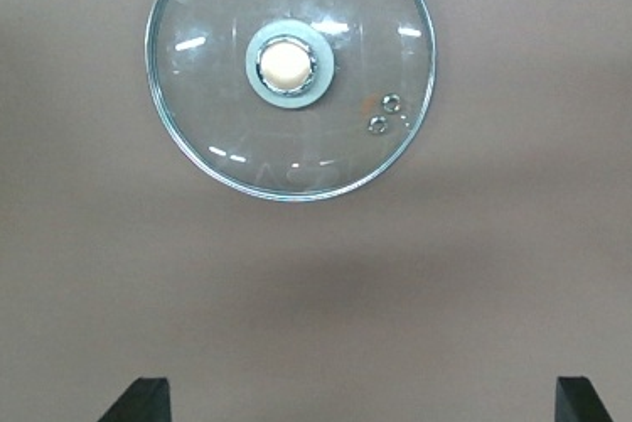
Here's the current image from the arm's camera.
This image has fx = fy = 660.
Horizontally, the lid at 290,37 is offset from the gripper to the left.
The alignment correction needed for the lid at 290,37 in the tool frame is 7.9cm left and 11.5cm up.
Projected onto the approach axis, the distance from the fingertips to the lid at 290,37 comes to 35.0cm.
